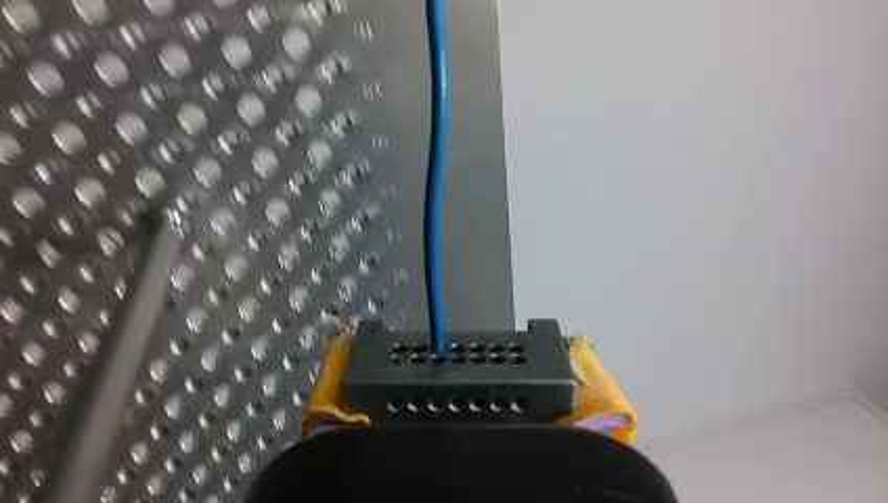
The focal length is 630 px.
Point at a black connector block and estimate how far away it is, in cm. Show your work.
Position in the image: (501, 380)
Endpoints: (346, 372), (570, 372)
Apparent size = 570 − 346 = 224 px
Actual size ≈ 3.9 cm
Distance from the camera = focal length × actual size ÷ apparent size = 630 × 3.9 ÷ 224 = 11.0 cm
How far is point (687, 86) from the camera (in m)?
1.02
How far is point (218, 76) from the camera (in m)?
0.21
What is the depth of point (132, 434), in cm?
26.9
